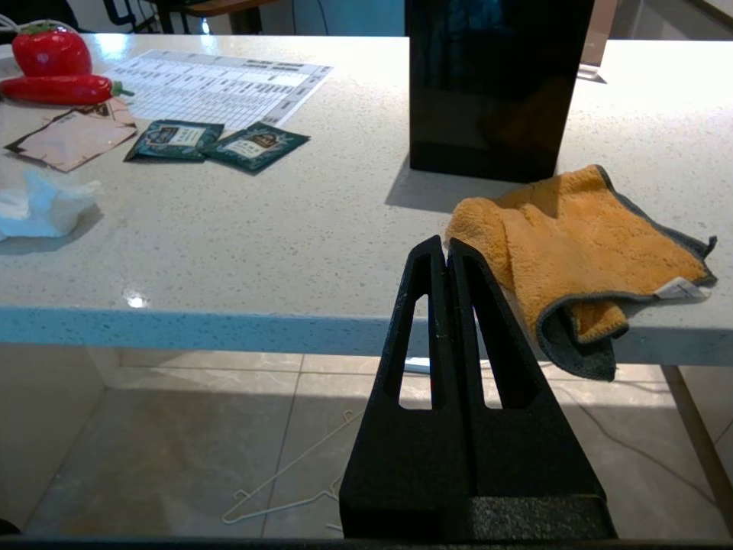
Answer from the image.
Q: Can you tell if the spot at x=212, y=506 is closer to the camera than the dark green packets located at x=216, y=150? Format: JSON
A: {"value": false}
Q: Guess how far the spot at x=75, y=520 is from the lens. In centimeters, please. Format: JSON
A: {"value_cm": 118.9}
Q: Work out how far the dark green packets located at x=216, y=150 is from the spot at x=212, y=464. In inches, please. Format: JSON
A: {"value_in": 38.6}
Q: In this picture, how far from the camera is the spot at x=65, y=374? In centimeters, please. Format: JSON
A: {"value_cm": 130.0}
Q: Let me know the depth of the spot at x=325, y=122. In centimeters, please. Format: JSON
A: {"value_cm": 56.1}
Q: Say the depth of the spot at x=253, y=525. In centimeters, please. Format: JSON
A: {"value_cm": 114.5}
